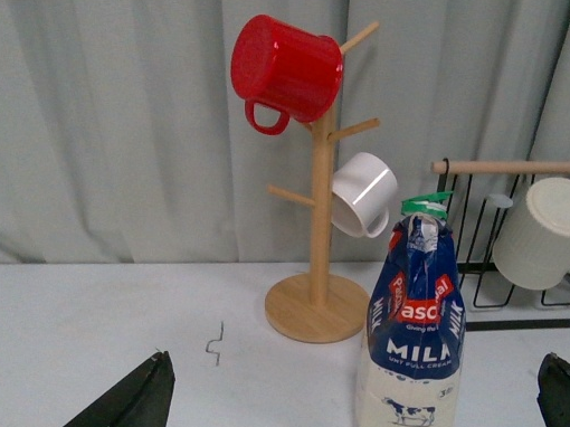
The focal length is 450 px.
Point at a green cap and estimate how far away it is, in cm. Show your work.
Location: (430, 205)
Edge pixels: (402, 205), (444, 205)
Span in pixels = 444 − 402 = 42 px
Actual span ≈ 2.7 cm
Depth = focal length × actual span ÷ span in pixels = 450 × 2.7 ÷ 42 = 28.9 cm
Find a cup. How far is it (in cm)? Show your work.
Location: (286, 68)
Edge pixels: (232, 63), (334, 98)
Span in pixels = √((334 − 232)² + (98 − 63)²) = 108 px
Actual span ≈ 9.0 cm
Depth = focal length × actual span ÷ span in pixels = 450 × 9.0 ÷ 108 = 37.5 cm
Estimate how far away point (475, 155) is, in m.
0.545
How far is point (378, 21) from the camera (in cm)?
43.5
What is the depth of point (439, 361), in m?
0.287
